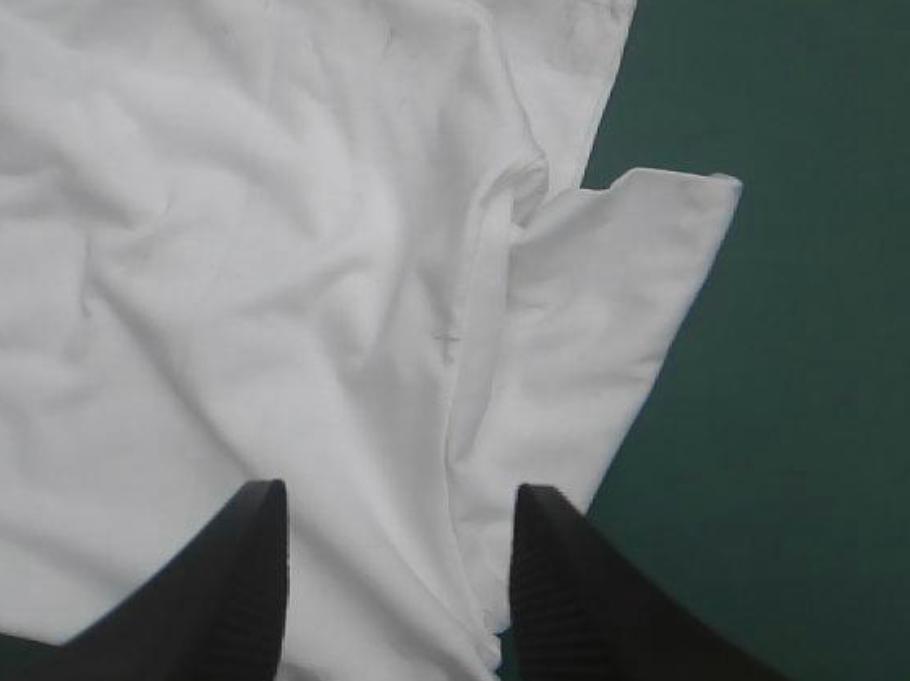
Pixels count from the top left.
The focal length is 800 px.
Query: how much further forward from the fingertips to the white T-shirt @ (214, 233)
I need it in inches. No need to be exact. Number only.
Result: 9
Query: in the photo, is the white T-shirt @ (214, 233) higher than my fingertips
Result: yes
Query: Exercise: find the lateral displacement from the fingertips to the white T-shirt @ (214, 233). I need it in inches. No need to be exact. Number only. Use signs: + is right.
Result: -3
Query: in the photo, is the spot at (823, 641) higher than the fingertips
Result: no
